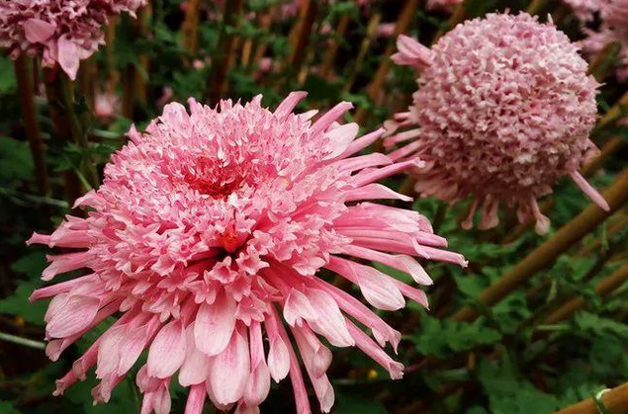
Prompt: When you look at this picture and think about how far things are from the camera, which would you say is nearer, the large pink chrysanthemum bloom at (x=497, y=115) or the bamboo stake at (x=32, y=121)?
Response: the large pink chrysanthemum bloom

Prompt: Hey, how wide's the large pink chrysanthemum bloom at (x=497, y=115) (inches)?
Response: ~4.2 inches

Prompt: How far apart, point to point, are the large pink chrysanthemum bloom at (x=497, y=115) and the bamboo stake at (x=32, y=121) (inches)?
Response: ~10.6 inches

